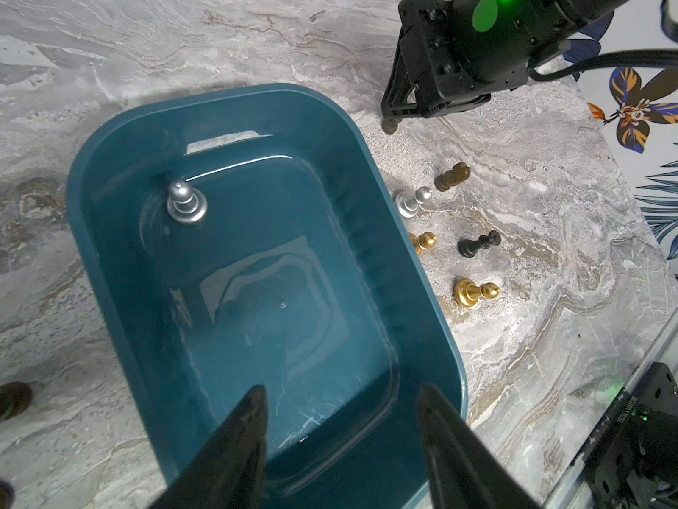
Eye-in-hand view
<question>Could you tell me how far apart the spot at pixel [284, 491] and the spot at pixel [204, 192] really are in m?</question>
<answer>0.195</answer>
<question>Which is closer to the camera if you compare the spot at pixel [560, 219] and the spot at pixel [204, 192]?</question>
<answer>spot at pixel [204, 192]</answer>
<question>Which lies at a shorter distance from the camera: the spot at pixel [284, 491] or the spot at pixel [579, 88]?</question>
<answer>spot at pixel [284, 491]</answer>
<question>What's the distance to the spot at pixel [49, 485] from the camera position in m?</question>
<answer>0.160</answer>
